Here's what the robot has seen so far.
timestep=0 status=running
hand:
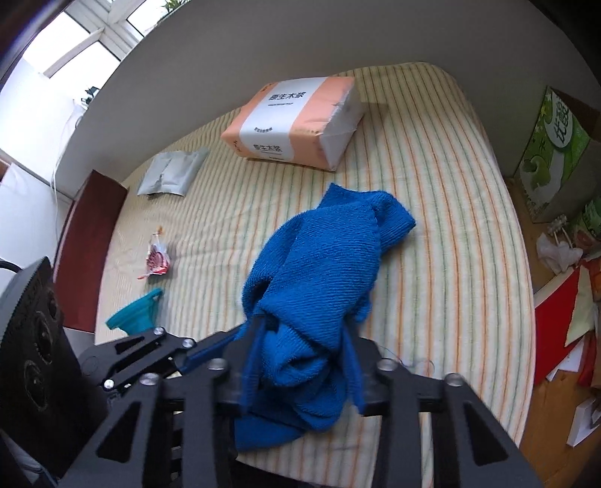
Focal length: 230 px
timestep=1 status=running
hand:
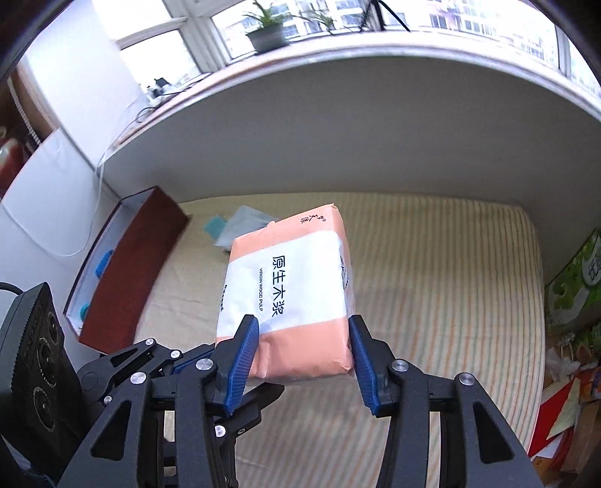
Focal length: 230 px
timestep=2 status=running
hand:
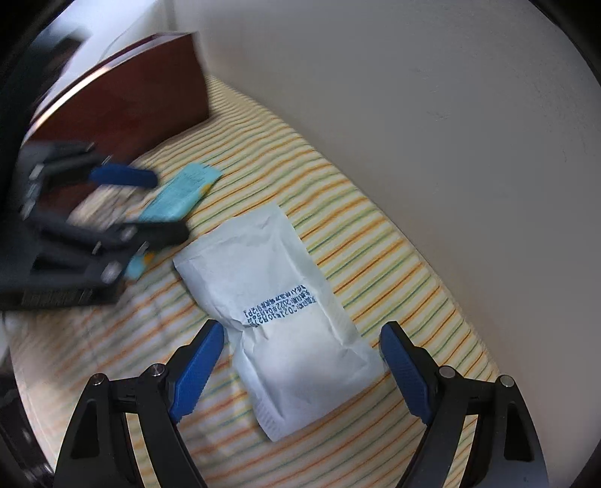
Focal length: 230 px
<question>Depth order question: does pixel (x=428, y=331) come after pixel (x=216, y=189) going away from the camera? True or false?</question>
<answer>false</answer>
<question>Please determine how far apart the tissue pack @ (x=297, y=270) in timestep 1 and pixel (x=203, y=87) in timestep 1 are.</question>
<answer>37.4 centimetres</answer>
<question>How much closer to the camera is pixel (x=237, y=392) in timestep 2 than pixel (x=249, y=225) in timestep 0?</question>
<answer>9.5 centimetres</answer>
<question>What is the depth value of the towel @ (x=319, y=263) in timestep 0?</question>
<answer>11.3 centimetres</answer>
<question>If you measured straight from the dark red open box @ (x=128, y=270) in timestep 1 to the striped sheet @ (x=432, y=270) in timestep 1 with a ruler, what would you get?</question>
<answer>43.2 centimetres</answer>
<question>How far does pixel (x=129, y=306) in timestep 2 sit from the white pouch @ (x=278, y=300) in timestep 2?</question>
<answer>8.9 centimetres</answer>
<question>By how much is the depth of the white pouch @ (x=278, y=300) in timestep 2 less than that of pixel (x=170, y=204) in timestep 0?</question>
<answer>15.5 centimetres</answer>
